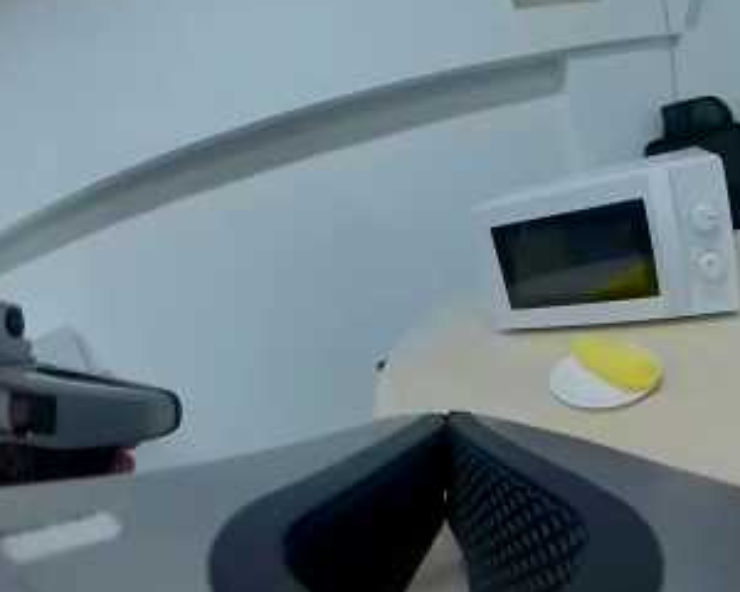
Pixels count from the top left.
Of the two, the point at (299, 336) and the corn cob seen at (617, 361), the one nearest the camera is the corn cob seen at (617, 361).
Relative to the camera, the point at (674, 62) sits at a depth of 1.16 m.
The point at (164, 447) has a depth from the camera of 1.84 m.
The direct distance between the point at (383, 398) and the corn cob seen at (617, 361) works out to 0.39 m.
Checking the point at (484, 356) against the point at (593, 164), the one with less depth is the point at (484, 356).
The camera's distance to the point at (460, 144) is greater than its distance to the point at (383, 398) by 0.77 m.
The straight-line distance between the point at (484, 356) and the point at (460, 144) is 1.08 m.
